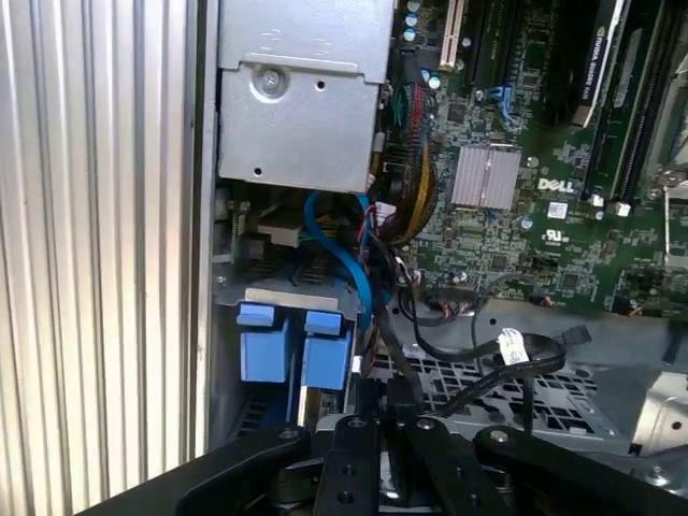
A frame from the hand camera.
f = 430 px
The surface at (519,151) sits 11.9 inches from the camera.
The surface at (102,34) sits 12.6 inches from the camera.
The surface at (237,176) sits 7.0 inches from the camera.
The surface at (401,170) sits 11.8 inches from the camera.
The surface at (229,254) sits 8.1 inches from the camera.
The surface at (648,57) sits 10.6 inches from the camera.
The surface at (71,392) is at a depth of 15.7 inches.
